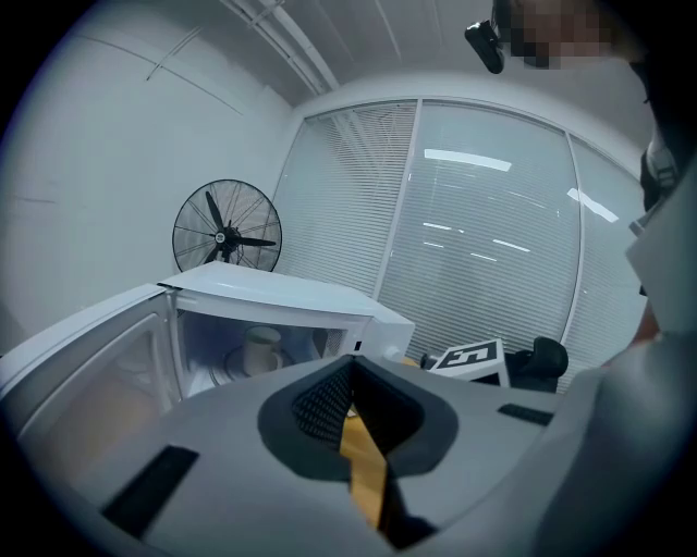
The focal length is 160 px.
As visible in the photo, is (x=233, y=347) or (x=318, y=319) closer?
(x=318, y=319)

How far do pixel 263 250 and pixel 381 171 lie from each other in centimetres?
95.0

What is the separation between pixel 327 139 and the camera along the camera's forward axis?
1098 mm

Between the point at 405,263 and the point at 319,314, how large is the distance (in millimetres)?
677

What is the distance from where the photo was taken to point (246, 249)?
106.4 centimetres

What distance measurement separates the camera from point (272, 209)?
0.962 m

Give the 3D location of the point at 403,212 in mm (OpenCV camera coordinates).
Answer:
(291, -355, 840)

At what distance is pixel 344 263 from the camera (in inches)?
38.70

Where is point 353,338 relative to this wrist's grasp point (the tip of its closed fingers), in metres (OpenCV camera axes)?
(-0.002, 0.063, 0.191)

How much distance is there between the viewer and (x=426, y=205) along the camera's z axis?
2.591 feet

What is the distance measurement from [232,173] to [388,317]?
1578 millimetres

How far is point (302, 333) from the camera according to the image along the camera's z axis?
46.7cm

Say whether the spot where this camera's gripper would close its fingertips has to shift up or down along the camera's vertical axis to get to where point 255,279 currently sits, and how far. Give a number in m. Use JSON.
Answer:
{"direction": "up", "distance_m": 0.050}

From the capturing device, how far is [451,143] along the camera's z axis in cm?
71.8

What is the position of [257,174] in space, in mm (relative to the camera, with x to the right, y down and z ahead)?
(-795, -887, 1169)

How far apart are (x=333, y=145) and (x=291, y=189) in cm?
49.2

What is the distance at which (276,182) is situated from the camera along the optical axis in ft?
4.203

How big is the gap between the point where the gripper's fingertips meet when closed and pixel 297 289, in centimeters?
24.9

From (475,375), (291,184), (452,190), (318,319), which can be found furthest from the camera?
(291,184)

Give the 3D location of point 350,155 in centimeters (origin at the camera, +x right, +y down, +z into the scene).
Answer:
(0.0, -86.4, 100.1)

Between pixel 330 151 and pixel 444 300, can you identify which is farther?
pixel 330 151

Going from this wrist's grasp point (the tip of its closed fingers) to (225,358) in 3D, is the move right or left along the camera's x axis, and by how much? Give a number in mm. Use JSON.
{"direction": "left", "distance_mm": 305}

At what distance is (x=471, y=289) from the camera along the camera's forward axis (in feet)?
2.255

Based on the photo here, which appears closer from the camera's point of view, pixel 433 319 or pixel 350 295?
pixel 350 295

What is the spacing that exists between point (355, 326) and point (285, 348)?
0.900ft

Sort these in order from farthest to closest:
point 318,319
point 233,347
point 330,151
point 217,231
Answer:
1. point 330,151
2. point 217,231
3. point 233,347
4. point 318,319

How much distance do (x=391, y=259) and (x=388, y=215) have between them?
25.0cm
